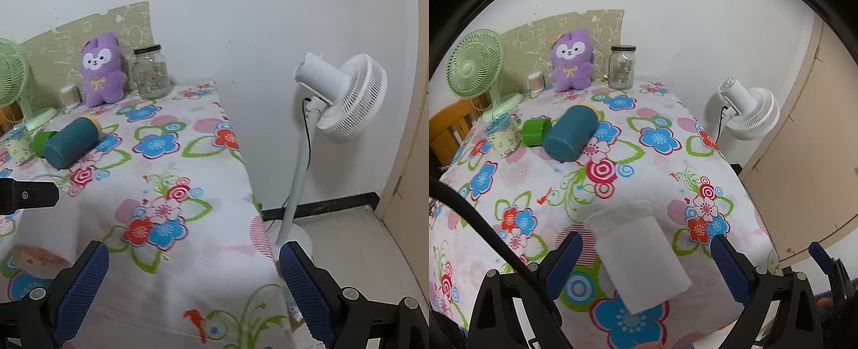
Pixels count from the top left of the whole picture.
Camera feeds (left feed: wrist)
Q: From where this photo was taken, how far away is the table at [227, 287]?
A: around 18.2 cm
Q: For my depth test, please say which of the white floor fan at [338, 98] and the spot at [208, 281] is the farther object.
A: the white floor fan at [338, 98]
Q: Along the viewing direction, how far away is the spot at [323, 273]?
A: around 8.4 cm
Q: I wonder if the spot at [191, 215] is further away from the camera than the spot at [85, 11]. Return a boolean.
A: false
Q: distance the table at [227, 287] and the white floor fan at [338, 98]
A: around 60.8 cm
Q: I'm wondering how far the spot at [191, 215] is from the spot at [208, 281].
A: around 8.3 cm
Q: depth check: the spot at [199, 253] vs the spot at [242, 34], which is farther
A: the spot at [242, 34]
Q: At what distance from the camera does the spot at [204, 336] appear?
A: around 14.8 cm
